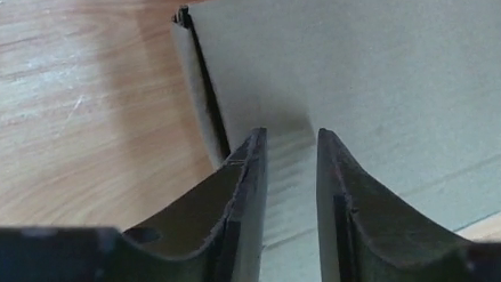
how far the paper box at (x=395, y=48) from gripper fingers
(A) 4.5 cm (B) 2.4 cm (C) 1.2 cm
Answer: A
